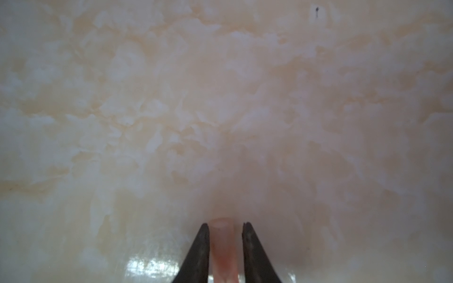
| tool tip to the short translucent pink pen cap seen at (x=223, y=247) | 14 mm |
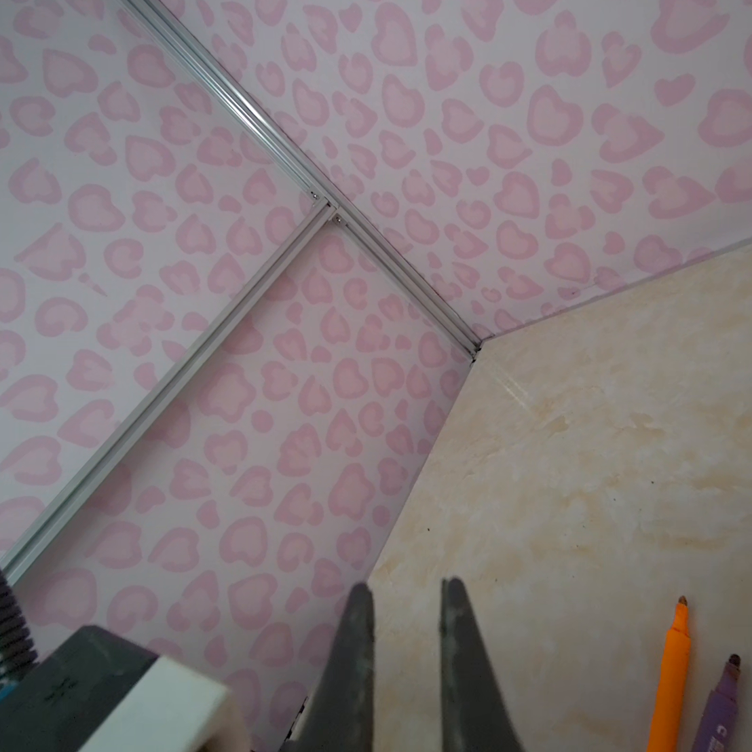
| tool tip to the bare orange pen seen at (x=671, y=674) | 321 mm |
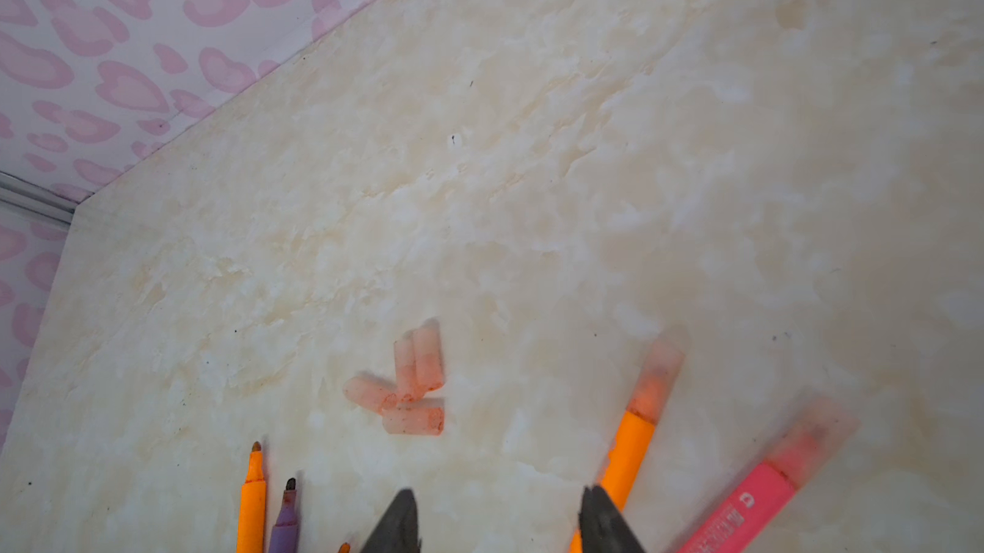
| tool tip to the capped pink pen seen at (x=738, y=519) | 131 mm |
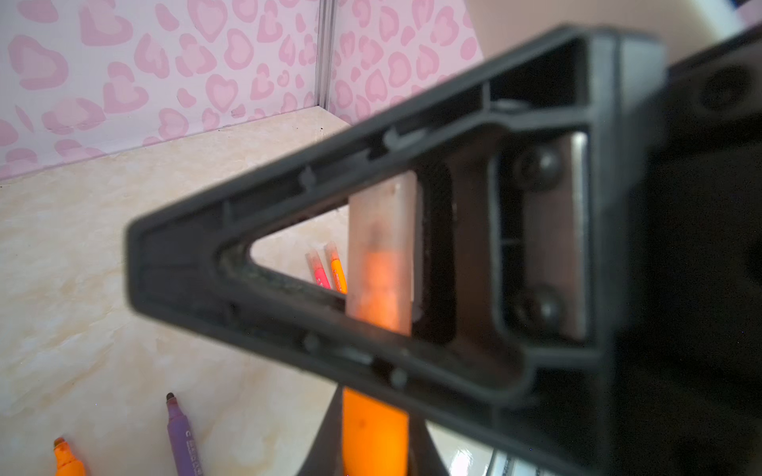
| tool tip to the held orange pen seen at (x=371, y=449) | 32 mm |
